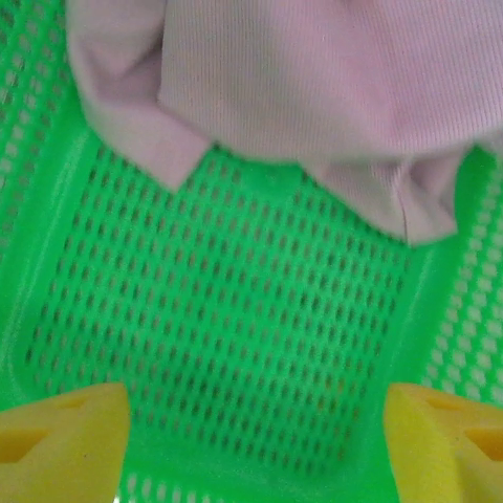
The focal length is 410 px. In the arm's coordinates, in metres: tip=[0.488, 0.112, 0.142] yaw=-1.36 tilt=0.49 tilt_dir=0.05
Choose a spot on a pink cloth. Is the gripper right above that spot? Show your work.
Pink cloth: at (376, 93)
Where the gripper would land: (235, 330)
Error right in the picture ≈ 0.050 m
Error up in the picture ≈ 0.097 m
Picture right, in the arm's axes = (cos(yaw), sin(yaw)) = (cos(-1.36), sin(-1.36)) = (0.209, -0.978)
Picture up, in the arm's axes = (-sin(yaw), cos(yaw)) = (0.978, 0.209)
Move = error right × picture right + error up × picture up = 0.050 × (0.209, -0.978) + 0.097 × (0.978, 0.209) = (0.105, -0.029) m
New position = tip + move = (0.488, 0.112) + (0.105, -0.029) = (0.593, 0.083) m
Distance to move = √(0.105² + (-0.029)²) = 0.109 m
Lined up (within 0.02 m)? 0.109 ≥ 0.02, so no
